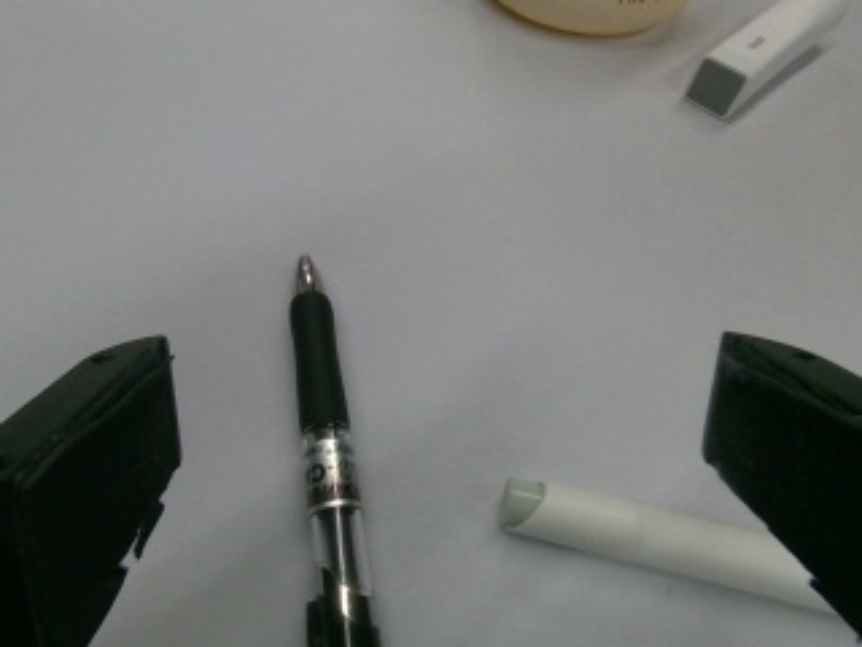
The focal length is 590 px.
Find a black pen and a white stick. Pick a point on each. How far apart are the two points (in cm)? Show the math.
Black pen: at (327, 446), depth: about 13.3 cm
White stick: at (650, 537), depth: about 12.6 cm
Difference in the image plane: about 7.3 cm
Depth difference = 13.3 - 12.6 = 0.7 cm
Distance = sqrt(difference in the image plane^2 + depth difference^2) = sqrt(7.3^2 + 0.7^2) = 7.3 cm
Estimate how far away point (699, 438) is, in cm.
14.9
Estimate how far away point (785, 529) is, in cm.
7.5
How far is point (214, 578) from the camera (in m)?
0.126
